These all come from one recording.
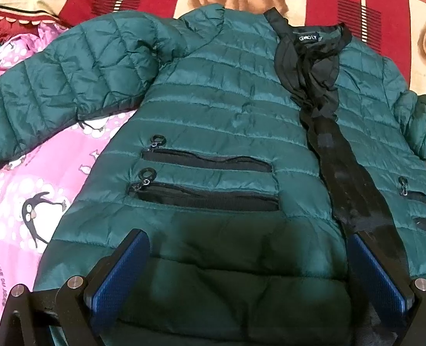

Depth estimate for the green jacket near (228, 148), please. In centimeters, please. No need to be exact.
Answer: 21
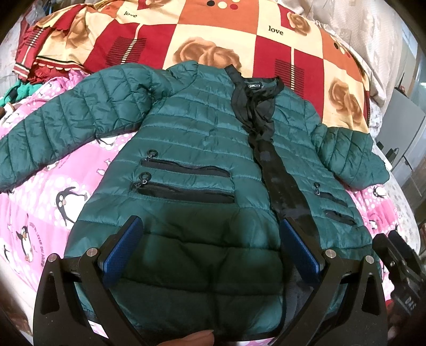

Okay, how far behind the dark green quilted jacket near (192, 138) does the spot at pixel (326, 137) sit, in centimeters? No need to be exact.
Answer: 12
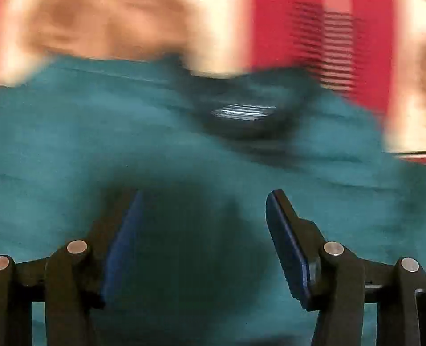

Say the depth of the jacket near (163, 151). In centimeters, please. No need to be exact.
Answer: 22
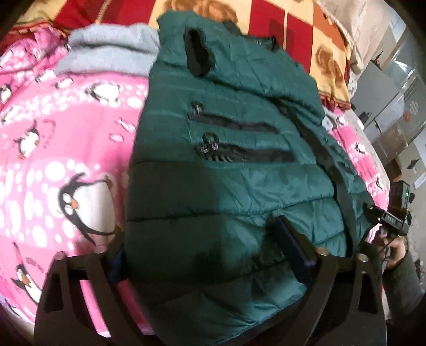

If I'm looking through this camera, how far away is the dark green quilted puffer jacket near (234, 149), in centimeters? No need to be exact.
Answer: 13
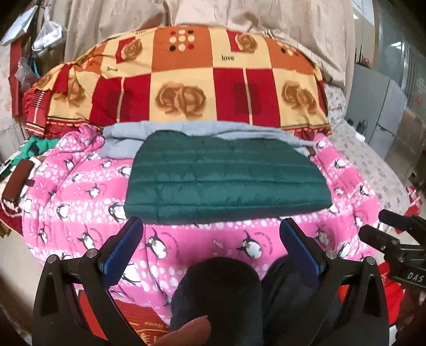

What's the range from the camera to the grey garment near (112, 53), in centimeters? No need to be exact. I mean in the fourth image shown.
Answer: 19
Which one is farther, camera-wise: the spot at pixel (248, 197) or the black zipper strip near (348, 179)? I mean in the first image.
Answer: black zipper strip near (348, 179)
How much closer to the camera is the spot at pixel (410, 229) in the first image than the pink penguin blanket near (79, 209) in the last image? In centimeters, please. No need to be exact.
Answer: 14
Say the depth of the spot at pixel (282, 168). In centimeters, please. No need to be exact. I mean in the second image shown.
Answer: 25
